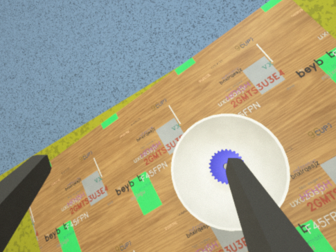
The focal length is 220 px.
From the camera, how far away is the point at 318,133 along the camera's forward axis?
0.300 metres

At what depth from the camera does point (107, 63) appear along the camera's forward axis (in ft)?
4.427

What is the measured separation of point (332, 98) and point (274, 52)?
10.2cm

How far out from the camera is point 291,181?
0.983 feet

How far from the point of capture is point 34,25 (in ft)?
5.360

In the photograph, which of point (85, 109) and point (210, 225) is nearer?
point (210, 225)

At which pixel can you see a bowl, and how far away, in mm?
[199,179], 332 mm

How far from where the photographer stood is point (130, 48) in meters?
1.314

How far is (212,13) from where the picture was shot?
46.61 inches

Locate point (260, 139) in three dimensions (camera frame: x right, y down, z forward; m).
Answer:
(0.124, 0.018, 0.301)

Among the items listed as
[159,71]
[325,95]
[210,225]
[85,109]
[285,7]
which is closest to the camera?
[210,225]

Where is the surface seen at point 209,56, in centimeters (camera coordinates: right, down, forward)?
(6.9, -11.6, 37.0)

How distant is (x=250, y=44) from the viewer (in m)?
0.351

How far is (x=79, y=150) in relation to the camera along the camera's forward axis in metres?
0.419

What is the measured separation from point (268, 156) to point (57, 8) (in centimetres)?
183.1

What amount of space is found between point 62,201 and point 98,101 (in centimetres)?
97.5

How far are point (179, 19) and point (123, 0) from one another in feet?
1.417

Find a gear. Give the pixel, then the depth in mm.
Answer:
[220,163], 318 mm
